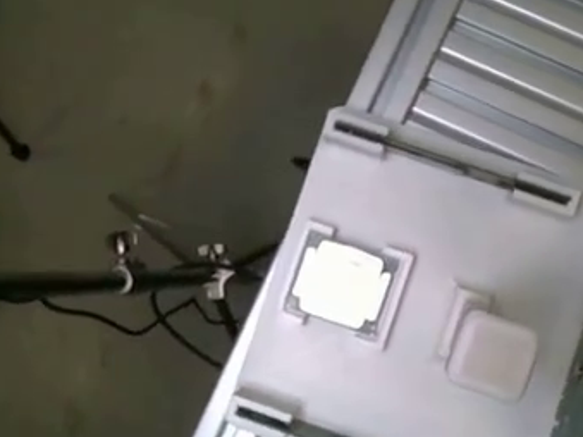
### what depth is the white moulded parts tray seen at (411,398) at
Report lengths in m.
~0.376 m

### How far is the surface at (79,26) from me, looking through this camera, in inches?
~55.3 in

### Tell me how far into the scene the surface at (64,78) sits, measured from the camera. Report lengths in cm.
~139.8 cm

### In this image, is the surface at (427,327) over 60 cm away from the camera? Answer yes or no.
no

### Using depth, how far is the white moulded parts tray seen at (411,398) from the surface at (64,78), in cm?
~120.1 cm

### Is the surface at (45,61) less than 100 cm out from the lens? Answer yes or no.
no

